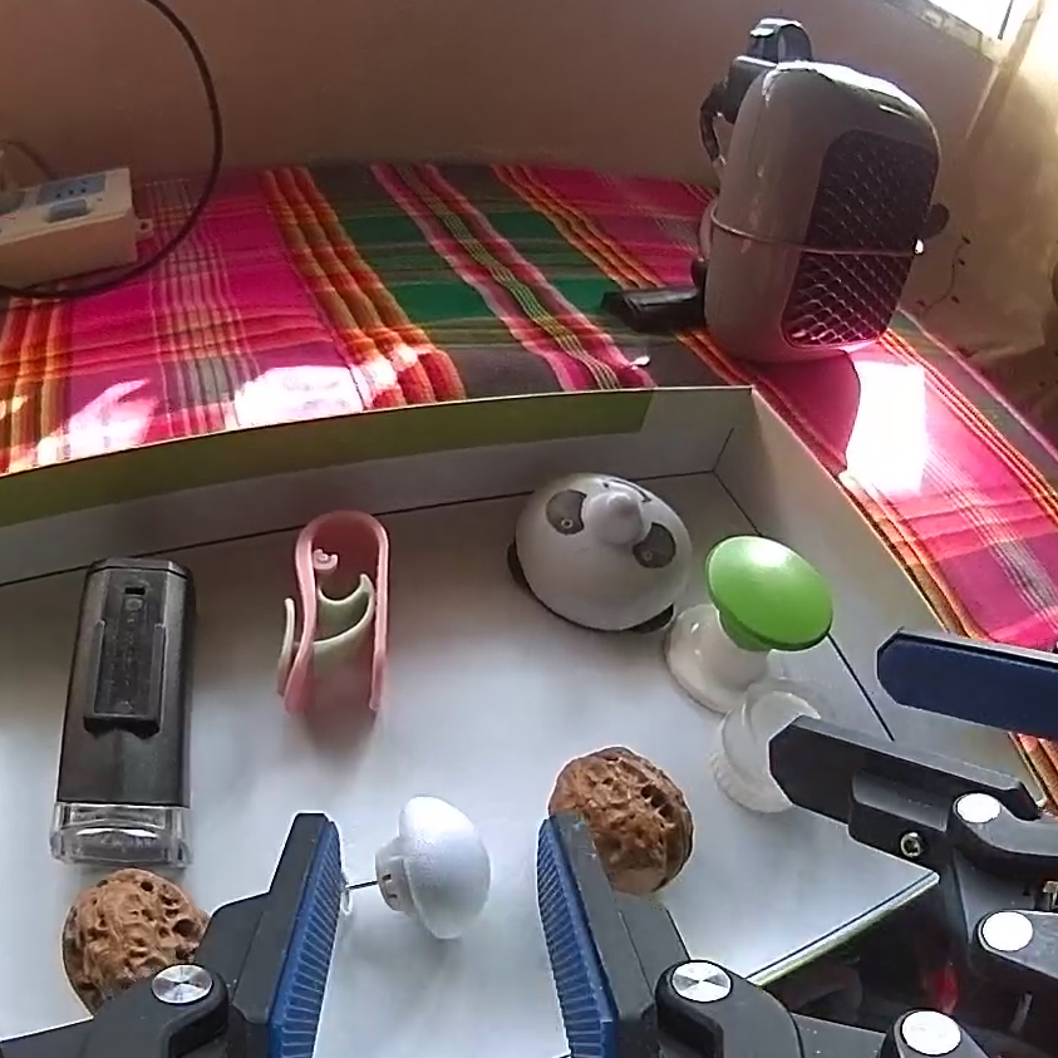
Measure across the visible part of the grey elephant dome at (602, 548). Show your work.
Real size: about 3.8 cm
Endpoints: (580, 627), (622, 480)
Size in pixels = sqrt((622 - 580)^2 + (627 - 480)^2) = 153 px
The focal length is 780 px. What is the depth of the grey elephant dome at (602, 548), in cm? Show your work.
Distance from the camera = focal length * real size / size in pixels = 780 * 3.8 / 153 = 19.4 cm
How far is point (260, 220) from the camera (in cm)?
33.3
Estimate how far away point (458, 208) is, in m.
0.364
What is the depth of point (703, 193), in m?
0.444
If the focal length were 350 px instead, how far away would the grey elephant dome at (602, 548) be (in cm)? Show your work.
Distance from the camera = focal length * real size / size in pixels = 350 * 3.8 / 153 = 8.7 cm
